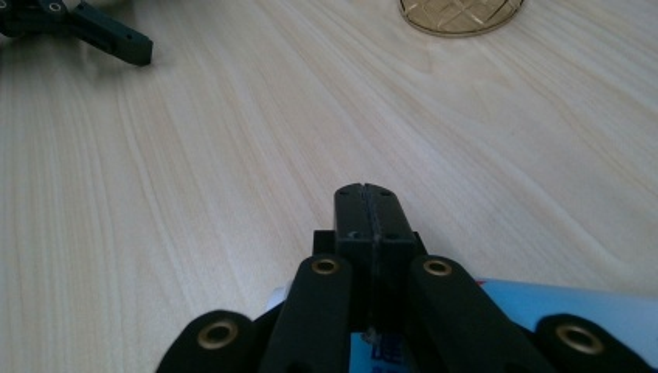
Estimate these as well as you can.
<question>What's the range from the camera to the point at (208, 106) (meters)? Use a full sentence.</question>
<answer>The estimated depth of the point at (208, 106) from the camera is 0.193 m.</answer>
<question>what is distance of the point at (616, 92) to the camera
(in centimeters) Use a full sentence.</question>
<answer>The z-distance from the camera to the point at (616, 92) is 14.7 cm.</answer>
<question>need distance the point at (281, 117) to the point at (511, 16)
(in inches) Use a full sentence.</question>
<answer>The direct distance between the point at (281, 117) and the point at (511, 16) works out to 5.2 in.</answer>
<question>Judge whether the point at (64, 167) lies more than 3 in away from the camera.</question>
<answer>yes</answer>
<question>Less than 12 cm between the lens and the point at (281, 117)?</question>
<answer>no</answer>
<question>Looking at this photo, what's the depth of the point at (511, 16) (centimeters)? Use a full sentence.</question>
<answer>In this image, the depth of the point at (511, 16) is roughly 17.7 cm.</answer>
